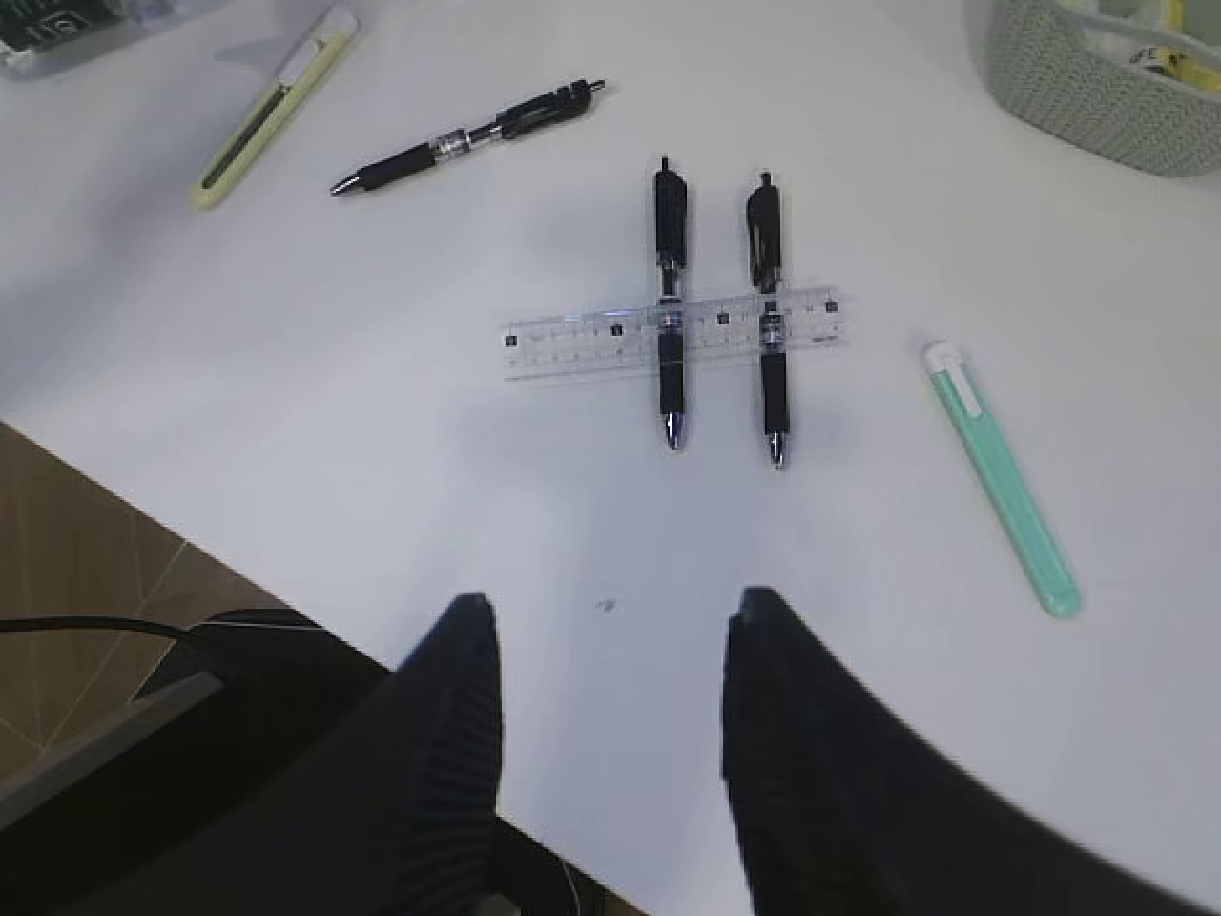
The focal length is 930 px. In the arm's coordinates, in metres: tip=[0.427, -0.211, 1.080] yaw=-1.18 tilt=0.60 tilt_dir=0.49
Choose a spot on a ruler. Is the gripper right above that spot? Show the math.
Ruler: pixel (600, 342)
Where the gripper would land: (638, 591)
Error right in the picture ~ -0.017 m
Error up in the picture ~ 0.116 m
Picture right, in the arm's axes = (cos(yaw), sin(yaw)) = (cos(-1.18), sin(-1.18)) = (0.381, -0.925)
Picture up, in the arm's axes = (-sin(yaw), cos(yaw)) = (0.925, 0.381)
Move = error right * picture right + error up * picture up = -0.017 * (0.381, -0.925) + 0.116 * (0.925, 0.381) = (0.101, 0.060) m
Target = tip + move = (0.427, -0.211) + (0.101, 0.060) = (0.528, -0.151) m
Length of the move = sqrt(0.101**2 + 0.060**2) = 0.117 m
Lined up (within 0.02 m)? 0.117 >= 0.02, so no
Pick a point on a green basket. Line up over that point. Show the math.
Green basket: pixel (1151, 123)
Where the gripper would land: (638, 591)
Error right in the picture ~ 0.226 m
Error up in the picture ~ 0.200 m
Picture right, in the arm's axes = (cos(yaw), sin(yaw)) = (cos(-1.18), sin(-1.18)) = (0.381, -0.925)
Picture up, in the arm's axes = (-sin(yaw), cos(yaw)) = (0.925, 0.381)
Move = error right * picture right + error up * picture up = 0.226 * (0.381, -0.925) + 0.200 * (0.925, 0.381) = (0.271, -0.133) m
Target = tip + move = (0.427, -0.211) + (0.271, -0.133) = (0.698, -0.344) m
Length of the move = sqrt(0.271**2 + (-0.133)**2) = 0.302 m
Lined up before the move (within 0.02 m)? 0.302 >= 0.02, so no
